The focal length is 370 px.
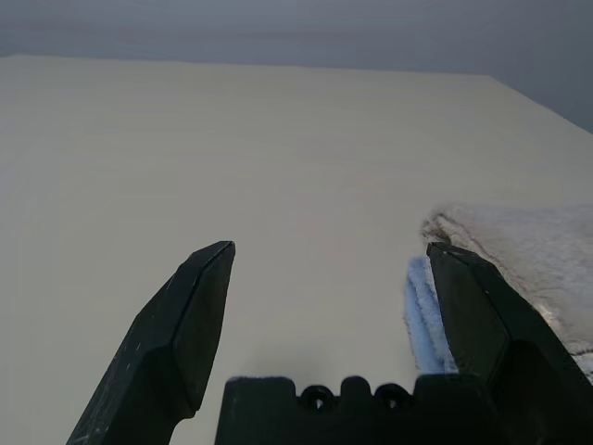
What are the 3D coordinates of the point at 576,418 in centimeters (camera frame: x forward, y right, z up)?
(6.5, 5.1, -3.4)

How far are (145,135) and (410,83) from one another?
53.7 centimetres

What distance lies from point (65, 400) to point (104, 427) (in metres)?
0.134

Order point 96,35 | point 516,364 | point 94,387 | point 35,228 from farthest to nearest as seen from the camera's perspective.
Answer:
point 96,35 > point 35,228 > point 94,387 > point 516,364

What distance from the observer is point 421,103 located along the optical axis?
63.4 centimetres

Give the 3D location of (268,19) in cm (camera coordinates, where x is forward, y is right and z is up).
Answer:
(72.0, -4.3, 40.7)

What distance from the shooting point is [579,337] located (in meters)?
0.106

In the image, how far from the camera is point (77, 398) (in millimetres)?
167

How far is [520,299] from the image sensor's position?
0.285ft

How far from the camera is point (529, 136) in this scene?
52.0 centimetres

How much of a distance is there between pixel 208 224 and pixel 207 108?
1.126 ft

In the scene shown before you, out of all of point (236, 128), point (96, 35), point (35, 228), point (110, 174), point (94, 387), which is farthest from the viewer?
point (96, 35)

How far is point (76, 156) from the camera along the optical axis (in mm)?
403

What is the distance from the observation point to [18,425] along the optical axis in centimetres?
15.7

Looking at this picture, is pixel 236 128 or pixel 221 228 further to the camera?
pixel 236 128

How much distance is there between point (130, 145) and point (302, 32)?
18.50 inches

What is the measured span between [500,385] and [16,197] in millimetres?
383

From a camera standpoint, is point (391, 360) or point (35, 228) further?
point (35, 228)

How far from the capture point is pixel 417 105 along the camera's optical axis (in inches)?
24.50

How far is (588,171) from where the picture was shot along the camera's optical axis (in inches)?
16.51

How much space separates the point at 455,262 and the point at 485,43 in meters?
0.825

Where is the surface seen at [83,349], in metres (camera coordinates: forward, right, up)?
(0.189, -0.107, -0.065)
